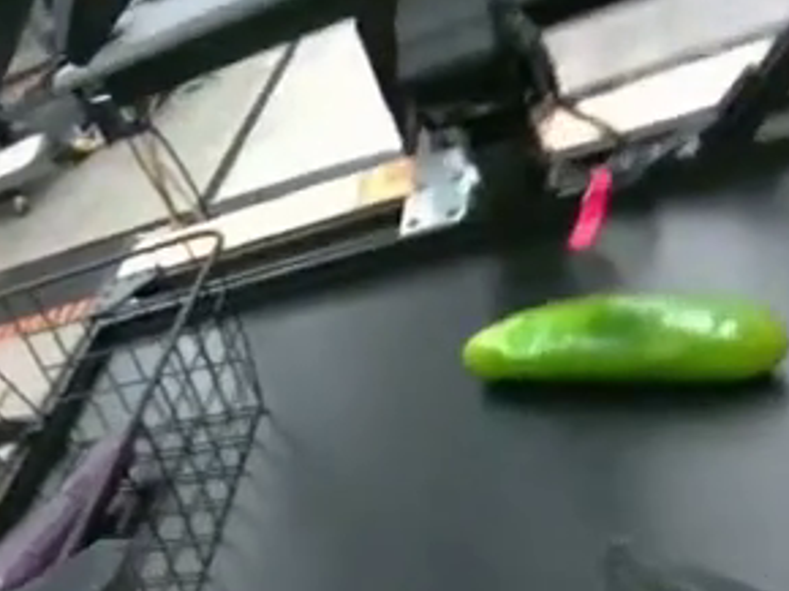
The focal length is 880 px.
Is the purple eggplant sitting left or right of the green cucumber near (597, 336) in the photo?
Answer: left
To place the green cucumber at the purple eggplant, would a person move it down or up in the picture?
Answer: down
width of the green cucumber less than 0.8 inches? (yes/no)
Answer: no
